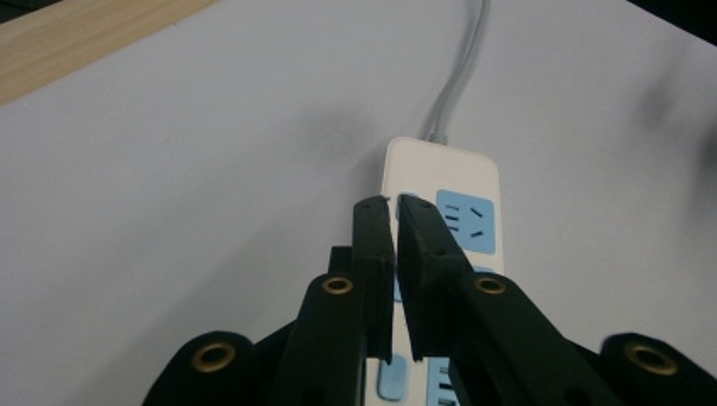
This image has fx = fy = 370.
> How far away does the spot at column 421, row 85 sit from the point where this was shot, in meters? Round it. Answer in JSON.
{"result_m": 0.29}
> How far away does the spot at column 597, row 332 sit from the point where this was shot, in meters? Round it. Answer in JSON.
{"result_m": 0.22}
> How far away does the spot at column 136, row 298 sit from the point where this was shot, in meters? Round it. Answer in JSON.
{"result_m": 0.18}
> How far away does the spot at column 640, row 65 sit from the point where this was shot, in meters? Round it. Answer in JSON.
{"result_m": 0.36}
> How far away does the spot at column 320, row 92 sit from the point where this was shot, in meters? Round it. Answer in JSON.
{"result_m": 0.27}
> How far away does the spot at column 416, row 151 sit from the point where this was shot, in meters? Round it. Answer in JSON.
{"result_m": 0.22}
